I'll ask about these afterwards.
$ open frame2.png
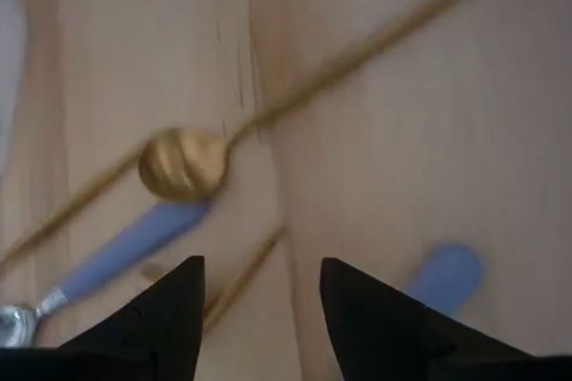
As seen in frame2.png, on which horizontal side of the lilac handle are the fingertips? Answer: Right.
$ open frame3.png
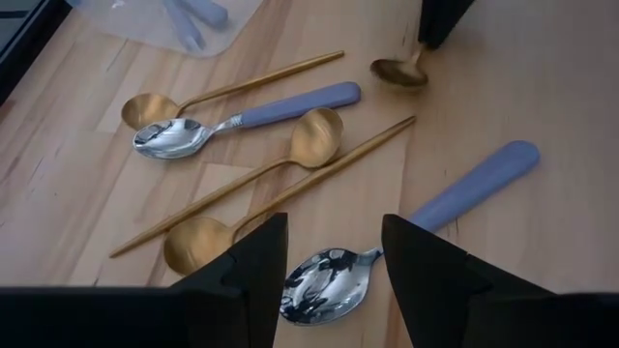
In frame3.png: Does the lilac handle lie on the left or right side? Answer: Right.
